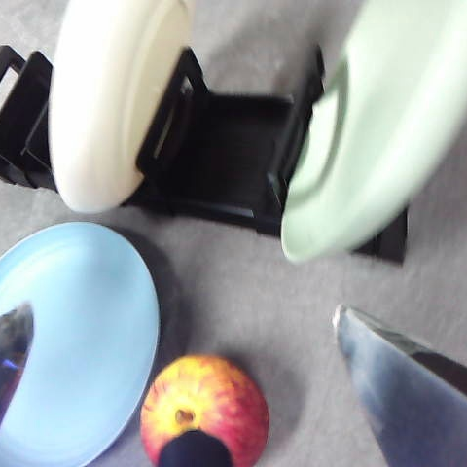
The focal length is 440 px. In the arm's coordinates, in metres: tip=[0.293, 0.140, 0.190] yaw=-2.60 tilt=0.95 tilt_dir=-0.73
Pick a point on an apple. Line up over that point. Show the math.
Apple: pixel (204, 403)
Where the gripper would land: (291, 404)
Gap right in the picture ≈ -0.036 m
Gap up in the picture ≈ -0.007 m
Picture right, in the arm's axes = (cos(yaw), sin(yaw)) = (cos(-2.60), sin(-2.60)) = (-0.857, -0.516)
Picture up, in the arm's axes = (-sin(yaw), cos(yaw)) = (0.516, -0.857)
Move = gap right * picture right + gap up * picture up = -0.036 * (-0.857, -0.516) + (-0.007) * (0.516, -0.857) = (0.027, 0.025) m
New position = tip + move = (0.293, 0.140) + (0.027, 0.025) = (0.320, 0.165) m
Length of the move = sqrt(0.027^2 + 0.025^2) = 0.037 m
Already lined up (within 0.02 m)? 0.037 >= 0.02, so no
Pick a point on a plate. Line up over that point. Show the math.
Plate: pixel (74, 322)
Where the gripper would land: (291, 404)
Gap right in the picture ≈ -0.172 m
Gap up in the picture ≈ 0.071 m
Picture right, in the arm's axes = (cos(yaw), sin(yaw)) = (cos(-2.60), sin(-2.60)) = (-0.857, -0.516)
Picture up, in the arm's axes = (-sin(yaw), cos(yaw)) = (0.516, -0.857)
Move = gap right * picture right + gap up * picture up = -0.172 * (-0.857, -0.516) + 0.071 * (0.516, -0.857) = (0.184, 0.028) m
New position = tip + move = (0.293, 0.140) + (0.184, 0.028) = (0.477, 0.168) m
Length of the move = sqrt(0.184^2 + 0.028^2) = 0.186 m
Already lined up (within 0.02 m)? 0.186 >= 0.02, so no
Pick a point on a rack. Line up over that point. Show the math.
Rack: pixel (229, 146)
Where the gripper would land: (291, 404)
Gap right in the picture ≈ -0.027 m
Gap up in the picture ≈ 0.205 m
Picture right, in the arm's axes = (cos(yaw), sin(yaw)) = (cos(-2.60), sin(-2.60)) = (-0.857, -0.516)
Picture up, in the arm's axes = (-sin(yaw), cos(yaw)) = (0.516, -0.857)
Move = gap right * picture right + gap up * picture up = -0.027 * (-0.857, -0.516) + 0.205 * (0.516, -0.857) = (0.129, -0.162) m
New position = tip + move = (0.293, 0.140) + (0.129, -0.162) = (0.422, -0.022) m
Length of the move = sqrt(0.129^2 + (-0.162)^2) = 0.207 m
Already lined up (within 0.02 m)? 0.207 >= 0.02, so no
